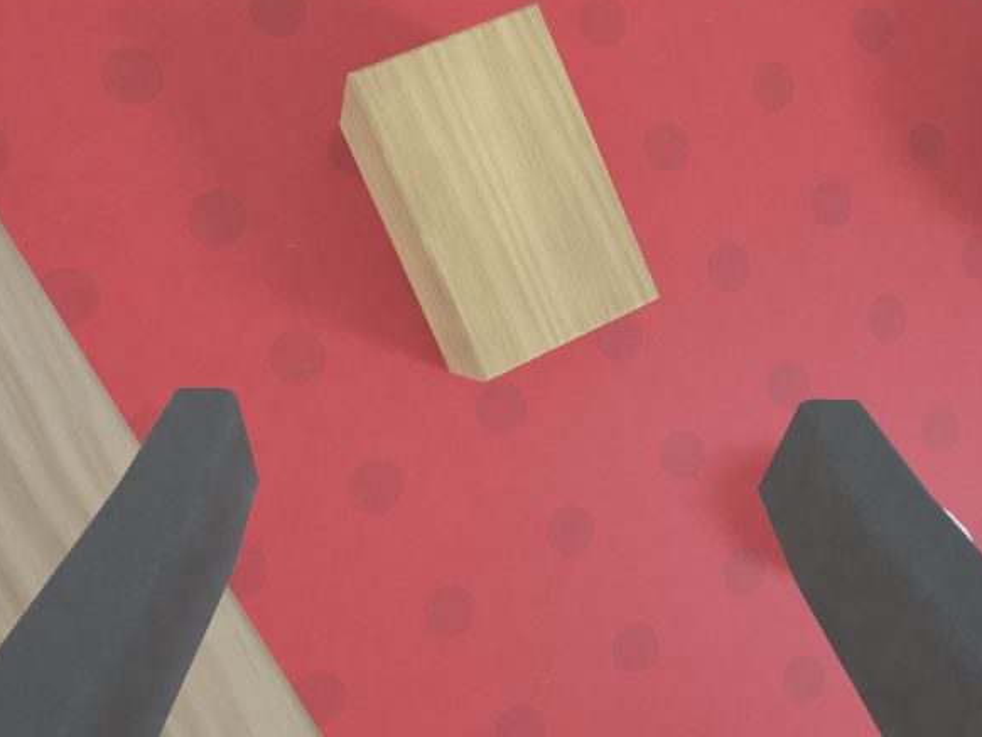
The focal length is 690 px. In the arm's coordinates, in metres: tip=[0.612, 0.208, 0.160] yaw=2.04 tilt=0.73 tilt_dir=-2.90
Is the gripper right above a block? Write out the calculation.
Block: pixel (495, 194)
Where the gripper would land if it went straight down: (409, 388)
Offset right in the picture ≈ 0.014 m
Offset up in the picture ≈ 0.052 m
Picture right, in the arm's axes = (cos(yaw), sin(yaw)) = (cos(2.04), sin(2.04)) = (-0.452, 0.892)
Picture up, in the arm's axes = (-sin(yaw), cos(yaw)) = (-0.892, -0.452)
Move = offset right × picture right + offset up × picture up = 0.014 × (-0.452, 0.892) + 0.052 × (-0.892, -0.452) = (-0.053, -0.011) m
New position = tip + move = (0.612, 0.208) + (-0.053, -0.011) = (0.559, 0.197) m
Distance to move = √((-0.053)² + (-0.011)²) = 0.054 m
Lined up (within 0.02 m)? 0.054 ≥ 0.02, so no
